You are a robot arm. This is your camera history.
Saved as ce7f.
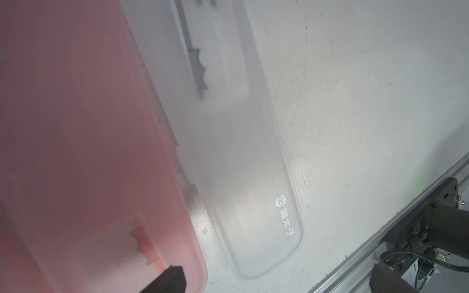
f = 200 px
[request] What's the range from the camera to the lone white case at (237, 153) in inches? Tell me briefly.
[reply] Depth: 6.7in.
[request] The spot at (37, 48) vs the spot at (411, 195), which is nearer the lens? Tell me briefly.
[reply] That would be the spot at (37, 48).
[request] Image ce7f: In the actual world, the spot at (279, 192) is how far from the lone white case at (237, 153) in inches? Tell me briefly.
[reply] Best guess: 2.2in.
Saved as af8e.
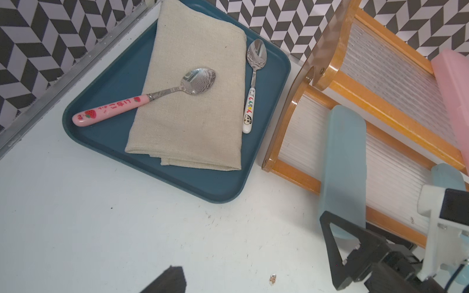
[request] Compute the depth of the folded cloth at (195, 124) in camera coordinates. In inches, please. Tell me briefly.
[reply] The folded cloth at (195, 124) sits about 12.4in away.
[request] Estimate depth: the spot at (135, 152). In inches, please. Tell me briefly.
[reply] Roughly 11.8in from the viewpoint.
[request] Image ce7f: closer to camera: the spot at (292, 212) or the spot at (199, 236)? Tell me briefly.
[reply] The closer one is the spot at (199, 236).
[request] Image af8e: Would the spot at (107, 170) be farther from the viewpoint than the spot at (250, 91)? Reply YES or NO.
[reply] NO
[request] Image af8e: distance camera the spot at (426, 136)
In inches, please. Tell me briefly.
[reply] It's about 7.3in away.
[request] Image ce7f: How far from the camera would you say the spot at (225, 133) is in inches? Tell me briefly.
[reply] Its depth is about 6.5in.
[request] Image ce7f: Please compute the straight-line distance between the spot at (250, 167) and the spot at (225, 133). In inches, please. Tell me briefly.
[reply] That's roughly 1.4in.
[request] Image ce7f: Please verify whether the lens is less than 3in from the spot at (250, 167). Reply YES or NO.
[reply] NO
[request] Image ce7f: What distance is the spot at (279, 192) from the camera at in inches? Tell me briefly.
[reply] 7.3in from the camera.
